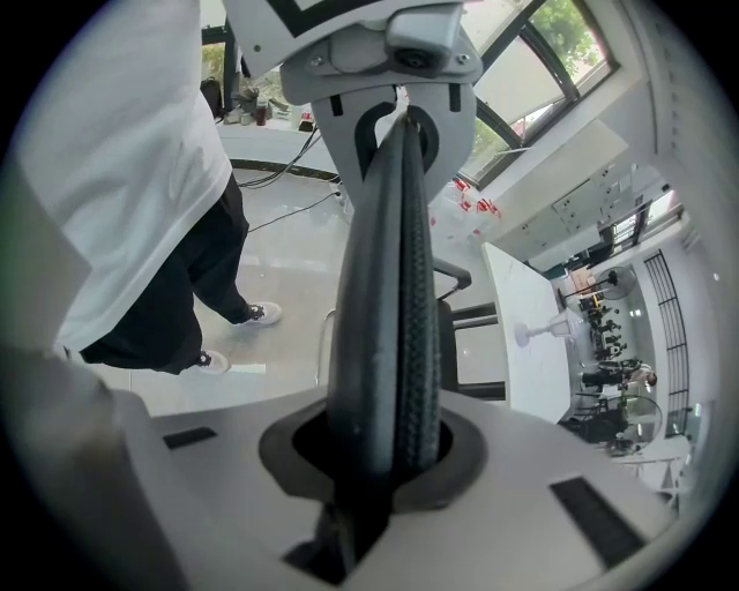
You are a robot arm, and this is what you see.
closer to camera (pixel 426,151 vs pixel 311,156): pixel 426,151
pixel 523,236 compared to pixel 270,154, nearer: pixel 270,154
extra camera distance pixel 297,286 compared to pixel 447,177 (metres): 0.90
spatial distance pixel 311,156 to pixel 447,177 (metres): 1.53
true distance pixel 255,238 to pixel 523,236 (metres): 2.34
